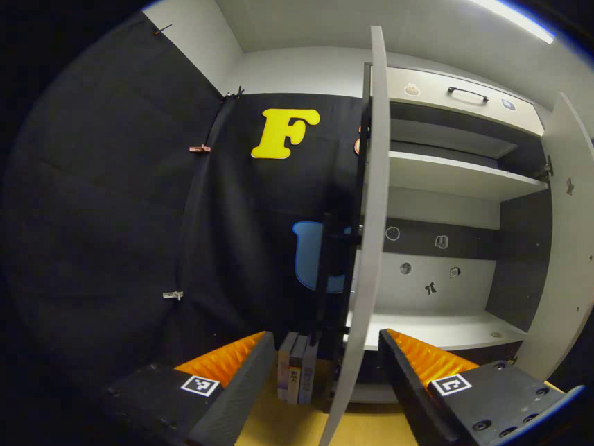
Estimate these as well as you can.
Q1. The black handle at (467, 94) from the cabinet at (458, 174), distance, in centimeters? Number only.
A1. 25.7

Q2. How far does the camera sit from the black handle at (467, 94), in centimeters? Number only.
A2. 34.4

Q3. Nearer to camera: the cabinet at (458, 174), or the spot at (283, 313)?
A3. cabinet at (458, 174)

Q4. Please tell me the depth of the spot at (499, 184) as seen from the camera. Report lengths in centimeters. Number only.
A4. 38.6

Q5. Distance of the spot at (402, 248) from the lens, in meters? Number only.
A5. 0.622

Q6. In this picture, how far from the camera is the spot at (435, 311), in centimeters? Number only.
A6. 57.1

